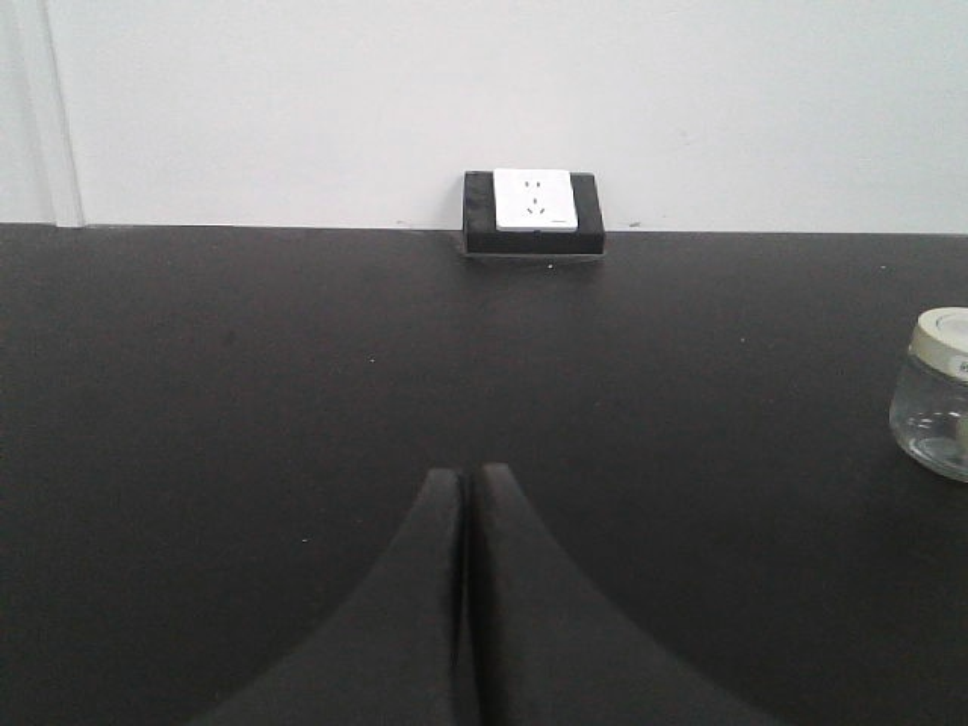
[INFO] fingers to the lid @ (940, 341) forward along the approach axis: 267mm.
[INFO] the lid @ (940, 341) side-to-side offset from the fingertips: 257mm right.
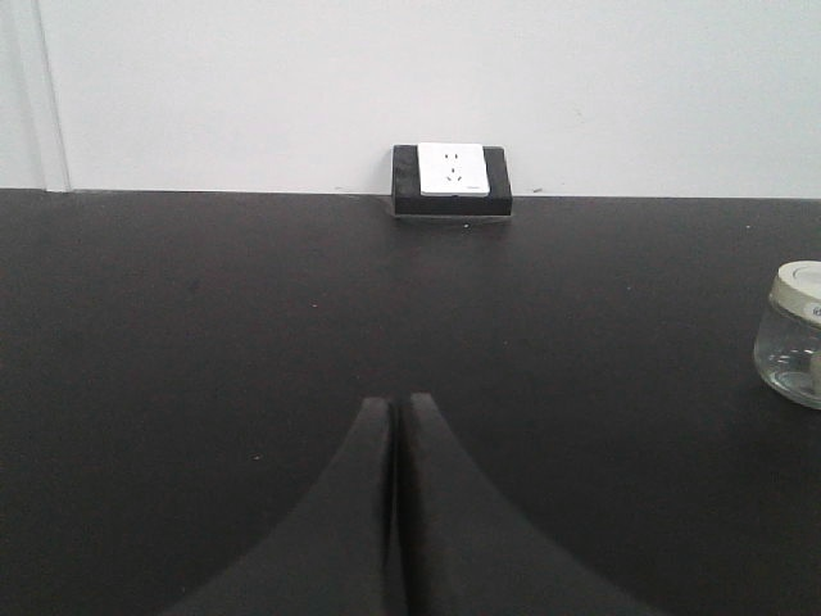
[INFO] fingers to the lid @ (797, 285) forward along the approach axis: 271mm.
[INFO] the lid @ (797, 285) side-to-side offset from the fingertips: 260mm right.
